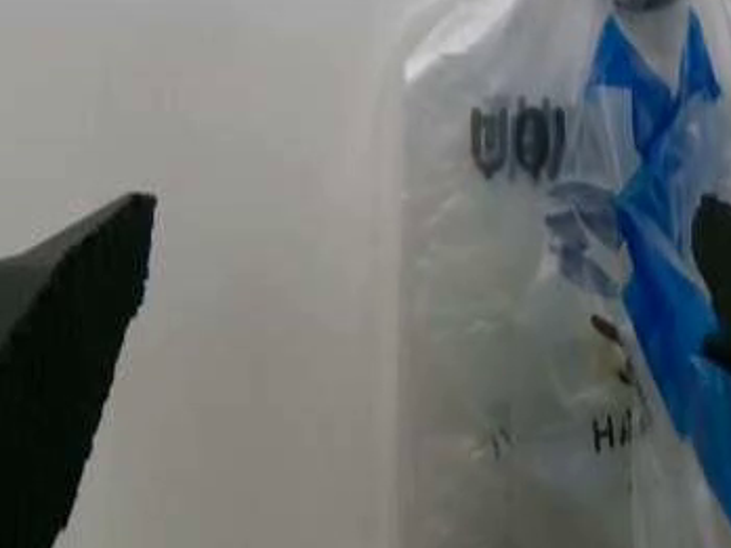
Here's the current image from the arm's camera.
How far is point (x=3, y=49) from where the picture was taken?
37.8 cm
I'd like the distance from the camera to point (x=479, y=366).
42.4 cm
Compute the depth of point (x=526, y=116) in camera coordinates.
41.7 cm
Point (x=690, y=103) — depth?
42.3 cm
